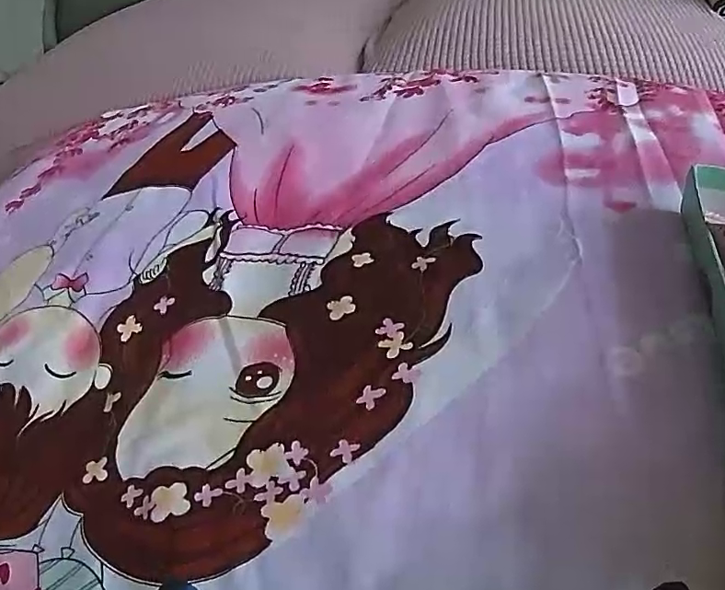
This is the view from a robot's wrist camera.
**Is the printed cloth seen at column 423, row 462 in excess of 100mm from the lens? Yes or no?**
Yes.

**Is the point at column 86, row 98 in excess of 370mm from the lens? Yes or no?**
Yes.

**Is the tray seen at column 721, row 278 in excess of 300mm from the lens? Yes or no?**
No.

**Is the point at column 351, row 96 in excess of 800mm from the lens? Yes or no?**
No.

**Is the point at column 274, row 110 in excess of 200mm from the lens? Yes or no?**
Yes.

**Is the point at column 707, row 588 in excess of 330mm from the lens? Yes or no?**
No.

